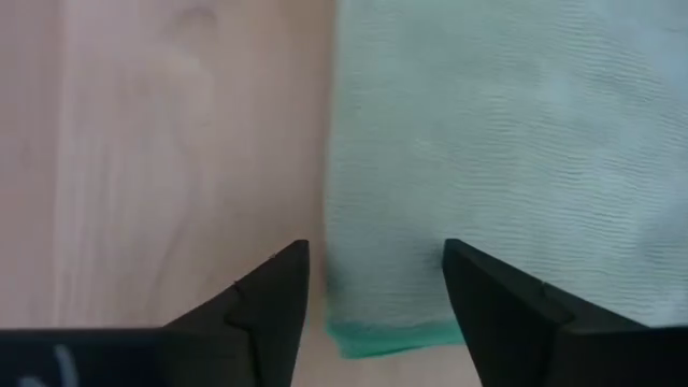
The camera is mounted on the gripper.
The surface at 656,366 is at a depth of 0.042 meters.
The estimated depth of the surface at 348,360 from the camera is 0.118 meters.
The scene depth at the surface at 540,62 is 0.131 meters.
From where the picture was taken, the surface at 251,284 is about 0.075 meters away.
The scene depth at the surface at 155,89 is 0.114 meters.
The z-distance from the camera to the surface at 245,263 is 0.115 meters.
Seen from the camera, the surface at 452,116 lies at a depth of 0.125 meters.
